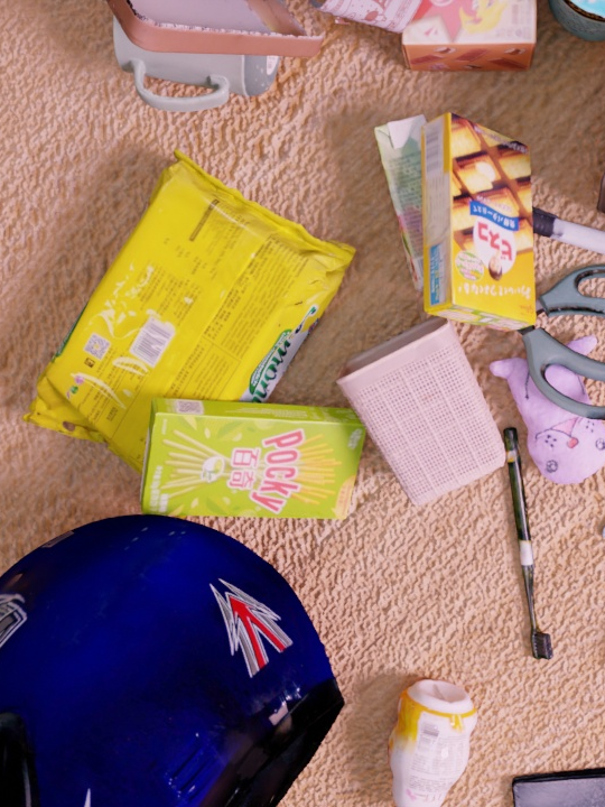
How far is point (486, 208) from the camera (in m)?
0.716
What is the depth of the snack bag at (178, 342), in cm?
77.3
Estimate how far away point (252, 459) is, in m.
0.744
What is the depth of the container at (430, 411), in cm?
75.7
